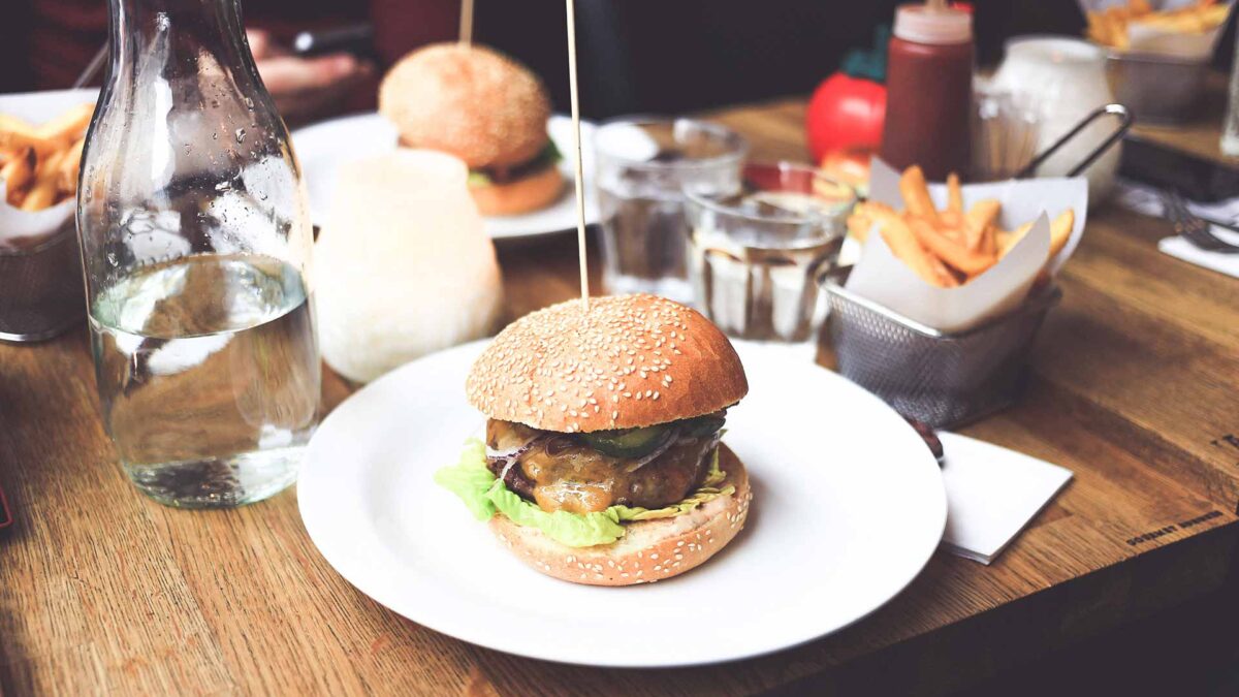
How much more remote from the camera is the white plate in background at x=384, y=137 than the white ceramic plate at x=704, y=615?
~45.5 centimeters
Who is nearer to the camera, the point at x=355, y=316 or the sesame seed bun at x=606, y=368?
the sesame seed bun at x=606, y=368
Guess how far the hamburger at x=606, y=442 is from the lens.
~62.5 centimeters
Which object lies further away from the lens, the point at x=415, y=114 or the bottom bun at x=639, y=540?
the point at x=415, y=114
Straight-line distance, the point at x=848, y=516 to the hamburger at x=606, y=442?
~11.0 centimeters
